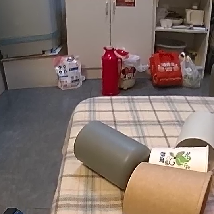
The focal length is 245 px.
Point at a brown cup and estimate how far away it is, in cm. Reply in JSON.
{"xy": [166, 201], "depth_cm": 25.1}
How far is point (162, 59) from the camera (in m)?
1.827
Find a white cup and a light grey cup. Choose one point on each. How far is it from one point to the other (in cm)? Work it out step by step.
White cup: at (179, 158), depth ≈ 32.0 cm
Light grey cup: at (201, 132), depth ≈ 36.1 cm
Difference in the image plane ≈ 5.7 cm
Depth difference = 36.1 − 32.0 = 4.1 cm
Straight-line distance = √(difference in the image plane² + depth difference²) = √(5.7² + 4.1²) = 7.0 cm
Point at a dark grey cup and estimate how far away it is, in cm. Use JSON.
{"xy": [109, 154], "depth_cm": 32.7}
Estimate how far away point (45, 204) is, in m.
0.957
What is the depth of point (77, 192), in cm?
34.4
